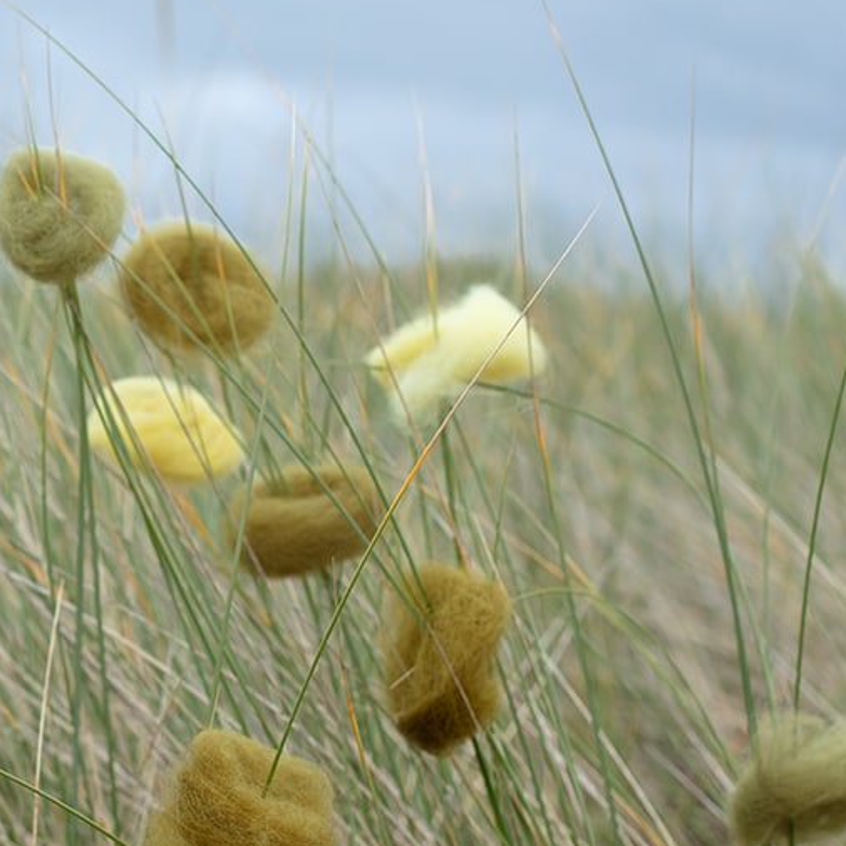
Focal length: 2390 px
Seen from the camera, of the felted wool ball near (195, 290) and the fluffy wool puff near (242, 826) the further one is the felted wool ball.
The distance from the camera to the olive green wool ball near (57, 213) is 96.7 centimetres.
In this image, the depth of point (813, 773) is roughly 100.3 centimetres.
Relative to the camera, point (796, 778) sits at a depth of 100.5 centimetres.
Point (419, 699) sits 95.9 centimetres from the camera.
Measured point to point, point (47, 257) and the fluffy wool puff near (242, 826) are 26.5 centimetres apart.
